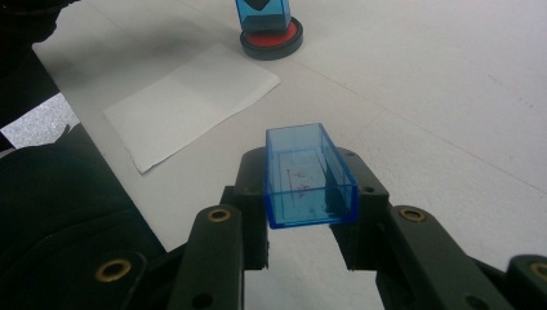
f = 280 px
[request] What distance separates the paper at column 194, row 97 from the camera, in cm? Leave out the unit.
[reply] 28.0
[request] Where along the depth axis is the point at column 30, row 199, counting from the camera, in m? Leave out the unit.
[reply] 0.224
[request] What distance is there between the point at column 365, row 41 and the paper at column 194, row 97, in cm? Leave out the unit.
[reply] 18.6
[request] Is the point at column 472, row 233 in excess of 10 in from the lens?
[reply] no
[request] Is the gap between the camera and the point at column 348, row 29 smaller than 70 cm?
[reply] yes
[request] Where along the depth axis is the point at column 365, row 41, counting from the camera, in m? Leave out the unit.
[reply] 0.292
